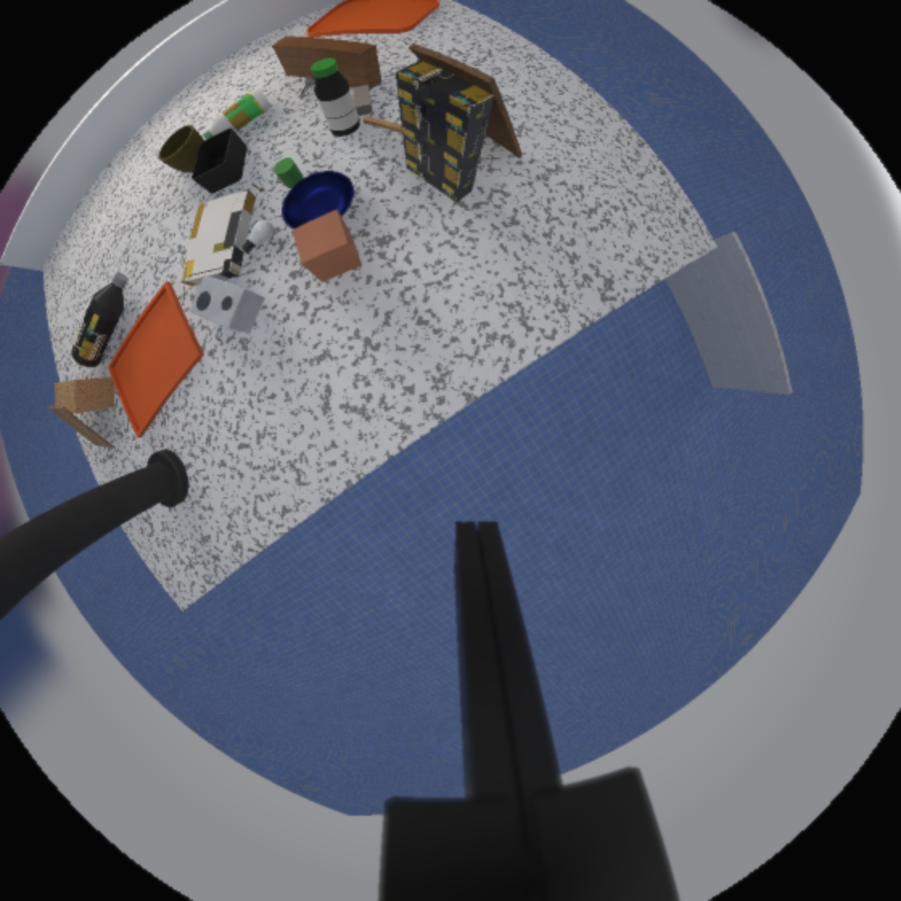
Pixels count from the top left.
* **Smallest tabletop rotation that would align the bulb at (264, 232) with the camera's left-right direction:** 43°
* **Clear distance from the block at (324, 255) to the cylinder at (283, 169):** 122 millimetres
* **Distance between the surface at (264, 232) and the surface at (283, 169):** 92 millimetres
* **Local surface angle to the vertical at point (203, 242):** 90°
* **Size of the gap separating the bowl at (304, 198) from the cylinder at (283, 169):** 15 millimetres
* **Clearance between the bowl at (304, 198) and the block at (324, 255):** 14 millimetres
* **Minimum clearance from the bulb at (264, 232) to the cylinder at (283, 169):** 63 millimetres
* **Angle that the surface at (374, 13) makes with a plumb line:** 90°
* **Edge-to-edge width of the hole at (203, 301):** 25 millimetres
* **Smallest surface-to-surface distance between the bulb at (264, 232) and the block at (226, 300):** 45 millimetres
